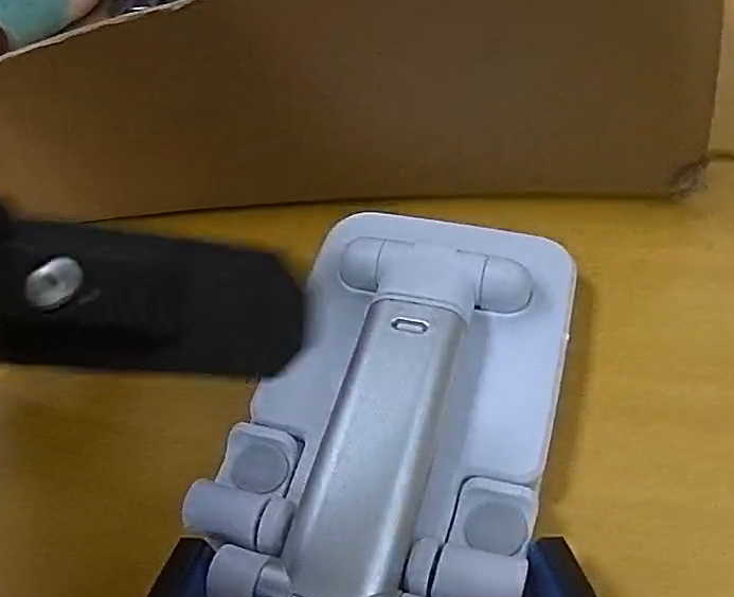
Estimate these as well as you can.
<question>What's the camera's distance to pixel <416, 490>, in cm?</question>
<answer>11.5 centimeters</answer>
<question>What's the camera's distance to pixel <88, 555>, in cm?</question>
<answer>14.4 centimeters</answer>
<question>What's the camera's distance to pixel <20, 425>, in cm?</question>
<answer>17.8 centimeters</answer>
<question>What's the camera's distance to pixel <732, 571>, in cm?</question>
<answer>10.9 centimeters</answer>
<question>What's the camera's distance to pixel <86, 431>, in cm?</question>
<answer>17.0 centimeters</answer>
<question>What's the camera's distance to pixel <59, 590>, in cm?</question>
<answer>13.9 centimeters</answer>
